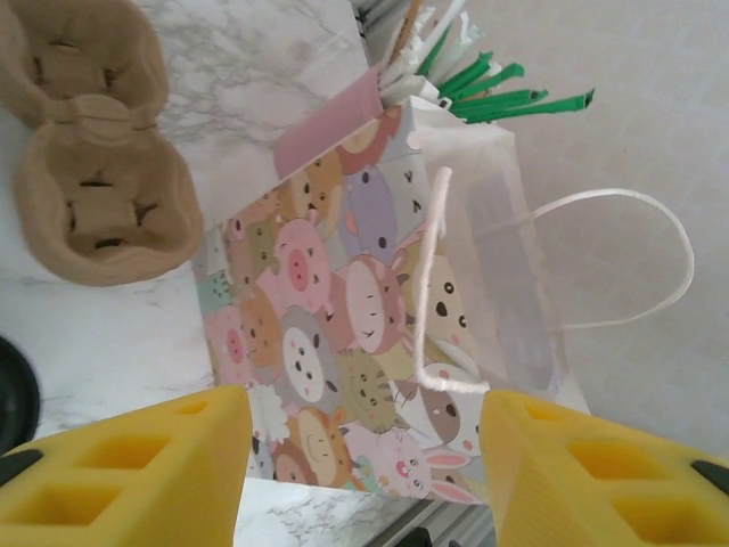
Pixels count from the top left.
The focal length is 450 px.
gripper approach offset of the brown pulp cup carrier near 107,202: 0.238 meters
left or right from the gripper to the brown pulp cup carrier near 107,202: left
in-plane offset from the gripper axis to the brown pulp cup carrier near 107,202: left 0.194 meters / down 0.044 meters
